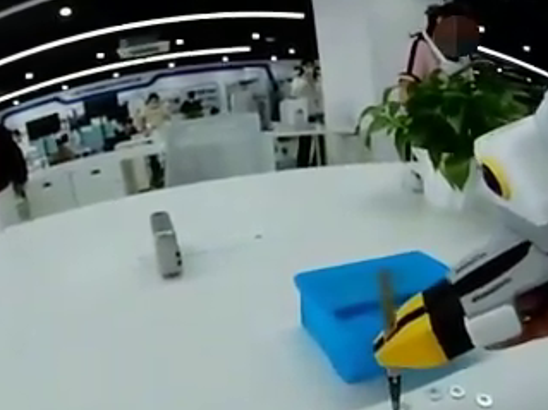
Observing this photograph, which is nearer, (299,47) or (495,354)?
(495,354)

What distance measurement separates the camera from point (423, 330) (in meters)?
0.192

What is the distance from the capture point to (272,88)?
18.453ft

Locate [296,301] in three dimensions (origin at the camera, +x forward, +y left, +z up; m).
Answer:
(0.415, -0.027, -0.112)

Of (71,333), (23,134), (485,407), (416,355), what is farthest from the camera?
(23,134)

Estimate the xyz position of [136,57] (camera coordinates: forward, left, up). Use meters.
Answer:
(5.178, 2.040, 2.463)

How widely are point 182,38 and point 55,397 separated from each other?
588.3cm

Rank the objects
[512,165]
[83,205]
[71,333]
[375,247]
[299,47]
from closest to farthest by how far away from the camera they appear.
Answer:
[512,165], [71,333], [375,247], [83,205], [299,47]

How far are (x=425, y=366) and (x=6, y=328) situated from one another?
1.637 ft

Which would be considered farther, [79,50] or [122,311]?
[79,50]

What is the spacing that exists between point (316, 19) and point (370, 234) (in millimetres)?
3795

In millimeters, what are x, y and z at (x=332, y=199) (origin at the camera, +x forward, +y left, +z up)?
(835, -135, 14)

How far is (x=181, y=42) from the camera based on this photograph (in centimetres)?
527.5

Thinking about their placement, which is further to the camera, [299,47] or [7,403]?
[299,47]

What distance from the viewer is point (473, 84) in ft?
2.143

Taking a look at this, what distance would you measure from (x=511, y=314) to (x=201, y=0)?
5011mm

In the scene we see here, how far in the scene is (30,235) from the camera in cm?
79.3

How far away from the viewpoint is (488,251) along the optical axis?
0.215 metres

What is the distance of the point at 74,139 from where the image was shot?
4933 mm

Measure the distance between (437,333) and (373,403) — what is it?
0.108 m

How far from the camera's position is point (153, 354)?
326mm

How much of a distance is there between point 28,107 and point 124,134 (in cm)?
185.3

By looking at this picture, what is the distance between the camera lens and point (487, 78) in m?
0.645
